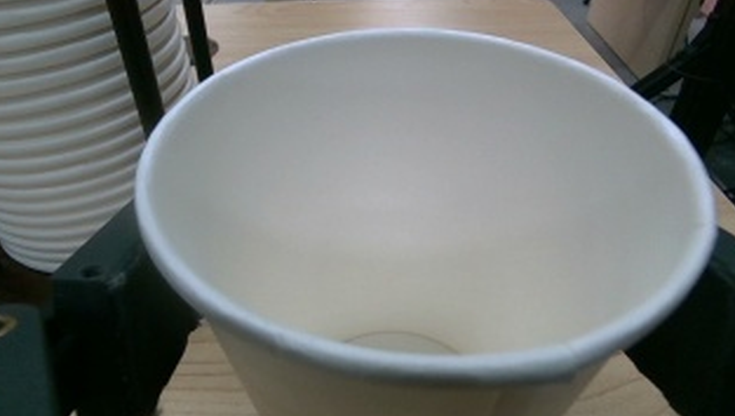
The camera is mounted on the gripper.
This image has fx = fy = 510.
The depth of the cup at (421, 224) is 12 cm.
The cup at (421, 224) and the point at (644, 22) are 179 cm apart.
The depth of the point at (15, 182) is 13 cm.
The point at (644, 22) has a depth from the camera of 158 cm.
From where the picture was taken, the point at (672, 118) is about 127 cm away.
